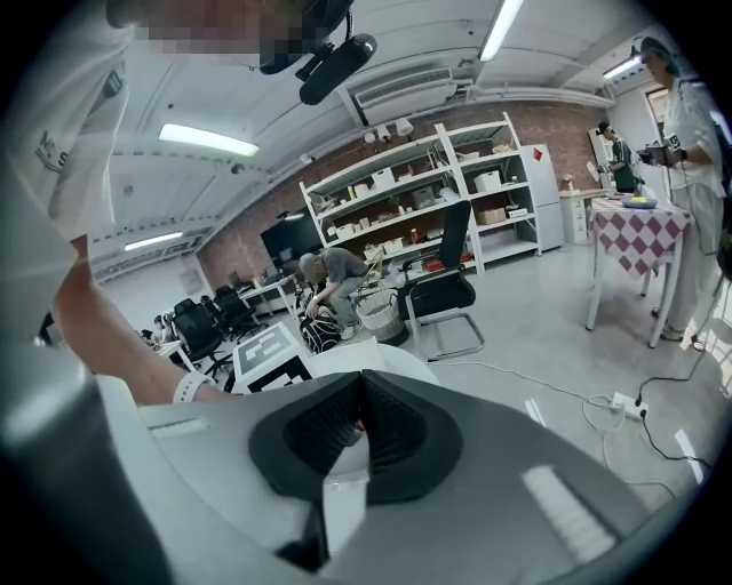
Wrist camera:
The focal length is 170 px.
**Question:** Assess if pixel [391, 249] is at a larger distance from the camera than pixel [509, 370]. Write 1 for yes and 0 for no.
**Answer:** 1

**Question:** please estimate depth for pixel [422, 258]
In meters, please. Just the number.
**Answer:** 1.39

**Question:** At what distance from the camera does pixel [399, 270] appear in meters? Just the number.
**Answer:** 2.02

**Question:** what is distance of pixel [359, 191] to the camera
In meters, please. Just the number.
**Answer:** 2.11

**Question:** Distance of pixel [411, 242] from the lens in meters? Just the number.
**Answer:** 2.43

**Question:** Find the distance between pixel [418, 311] and the camera. In meters, please. Just the number.
**Answer:** 1.03

**Question:** What's the as-the-crow-flies distance from pixel [399, 270] to pixel [411, 242] in meters? Just the number.
**Answer:** 0.66

